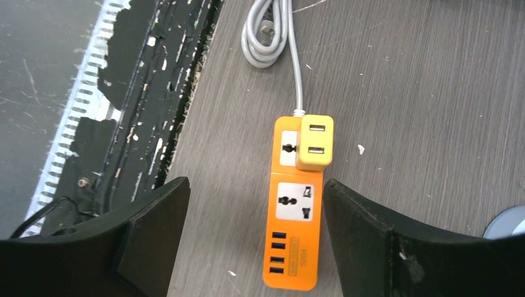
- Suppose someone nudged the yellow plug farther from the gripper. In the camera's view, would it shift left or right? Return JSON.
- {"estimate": "right"}
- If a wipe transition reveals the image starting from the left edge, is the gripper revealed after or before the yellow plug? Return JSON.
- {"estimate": "before"}
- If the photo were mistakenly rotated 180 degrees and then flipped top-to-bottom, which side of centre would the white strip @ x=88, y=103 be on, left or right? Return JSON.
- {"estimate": "right"}
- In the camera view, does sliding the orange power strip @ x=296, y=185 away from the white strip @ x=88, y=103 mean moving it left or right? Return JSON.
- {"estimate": "right"}
